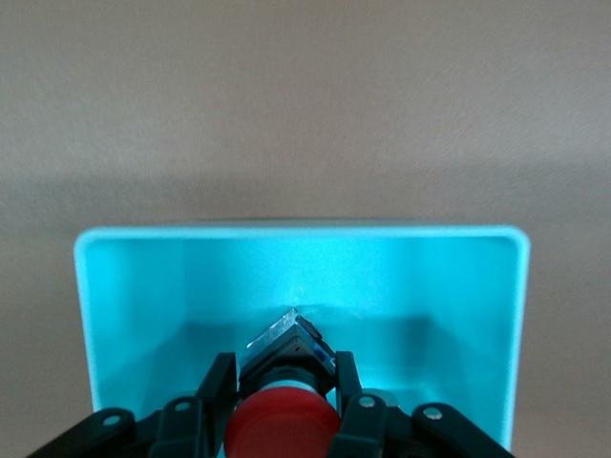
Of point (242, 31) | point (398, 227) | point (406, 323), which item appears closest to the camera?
point (398, 227)

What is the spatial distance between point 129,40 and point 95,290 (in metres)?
0.12

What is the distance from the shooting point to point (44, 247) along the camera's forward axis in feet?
0.61

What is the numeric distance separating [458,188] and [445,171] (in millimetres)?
11

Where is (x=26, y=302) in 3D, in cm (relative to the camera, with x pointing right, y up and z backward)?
(-14.8, -3.7, -19.2)

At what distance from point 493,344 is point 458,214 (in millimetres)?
72

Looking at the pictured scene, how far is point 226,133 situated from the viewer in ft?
0.58

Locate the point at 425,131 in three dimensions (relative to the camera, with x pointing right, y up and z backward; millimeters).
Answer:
(56, 49, -177)

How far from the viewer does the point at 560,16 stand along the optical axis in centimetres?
16.9

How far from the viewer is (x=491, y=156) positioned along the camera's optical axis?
0.18m

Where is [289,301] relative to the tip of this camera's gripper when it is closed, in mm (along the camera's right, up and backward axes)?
(1, 27, -26)

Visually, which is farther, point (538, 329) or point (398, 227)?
point (538, 329)

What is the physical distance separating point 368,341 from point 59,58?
0.20 meters

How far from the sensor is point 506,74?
17.3cm

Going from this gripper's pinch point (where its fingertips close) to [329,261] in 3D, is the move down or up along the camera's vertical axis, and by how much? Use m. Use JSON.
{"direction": "up", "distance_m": 0.048}

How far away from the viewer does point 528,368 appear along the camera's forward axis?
0.20 meters

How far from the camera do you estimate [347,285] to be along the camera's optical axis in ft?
0.62

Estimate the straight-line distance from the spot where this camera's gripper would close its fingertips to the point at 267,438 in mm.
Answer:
50

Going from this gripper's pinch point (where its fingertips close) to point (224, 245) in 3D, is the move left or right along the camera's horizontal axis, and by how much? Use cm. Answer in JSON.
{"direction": "left", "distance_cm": 3.1}

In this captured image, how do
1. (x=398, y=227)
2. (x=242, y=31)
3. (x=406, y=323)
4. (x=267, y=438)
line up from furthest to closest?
(x=406, y=323), (x=242, y=31), (x=398, y=227), (x=267, y=438)

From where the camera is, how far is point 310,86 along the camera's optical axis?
0.17 m

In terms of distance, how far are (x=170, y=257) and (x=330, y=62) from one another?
11.8cm

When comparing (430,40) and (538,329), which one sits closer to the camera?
(430,40)

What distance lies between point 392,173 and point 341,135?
31mm

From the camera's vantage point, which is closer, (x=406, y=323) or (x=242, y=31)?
(x=242, y=31)

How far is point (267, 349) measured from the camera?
6.22 inches

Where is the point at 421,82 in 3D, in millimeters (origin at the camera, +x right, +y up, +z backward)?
(53, 71, -174)
